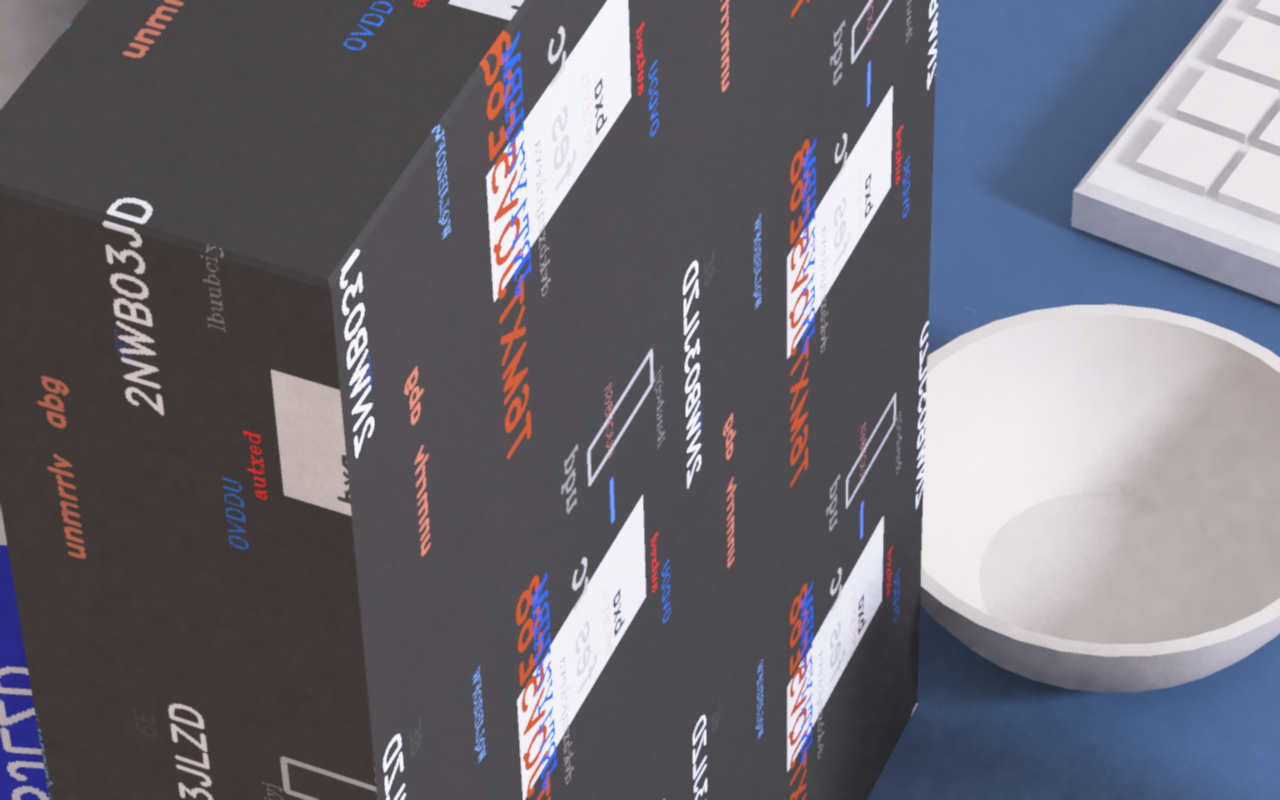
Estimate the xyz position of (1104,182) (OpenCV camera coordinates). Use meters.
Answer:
(0.097, -0.045, 0.997)

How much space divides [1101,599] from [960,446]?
1.64 inches

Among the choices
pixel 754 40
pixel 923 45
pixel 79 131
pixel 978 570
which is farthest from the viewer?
pixel 978 570

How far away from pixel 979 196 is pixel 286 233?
1.475 feet

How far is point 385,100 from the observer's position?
59.8 cm

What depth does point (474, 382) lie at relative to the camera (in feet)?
2.071

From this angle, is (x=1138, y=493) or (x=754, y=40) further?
(x=1138, y=493)

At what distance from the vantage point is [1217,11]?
1.036 m

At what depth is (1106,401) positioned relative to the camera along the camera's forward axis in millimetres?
947

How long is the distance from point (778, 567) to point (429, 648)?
15.9 centimetres

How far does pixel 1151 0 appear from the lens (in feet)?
3.477

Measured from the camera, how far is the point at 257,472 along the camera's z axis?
23.80 inches

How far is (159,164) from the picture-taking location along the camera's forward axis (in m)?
0.591

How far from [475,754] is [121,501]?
0.258 feet

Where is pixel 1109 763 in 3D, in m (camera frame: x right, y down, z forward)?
(0.088, 0.068, 0.902)

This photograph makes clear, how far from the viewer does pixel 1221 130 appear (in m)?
1.005

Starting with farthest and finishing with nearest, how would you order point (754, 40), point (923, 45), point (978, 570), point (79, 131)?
point (978, 570)
point (923, 45)
point (754, 40)
point (79, 131)

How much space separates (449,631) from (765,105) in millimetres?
111

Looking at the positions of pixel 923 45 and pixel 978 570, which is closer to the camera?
pixel 923 45

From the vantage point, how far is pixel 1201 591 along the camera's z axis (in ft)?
3.041

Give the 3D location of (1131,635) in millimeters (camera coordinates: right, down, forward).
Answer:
(94, 45, 919)

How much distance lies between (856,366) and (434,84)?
0.217 meters

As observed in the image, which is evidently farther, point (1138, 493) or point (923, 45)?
point (1138, 493)
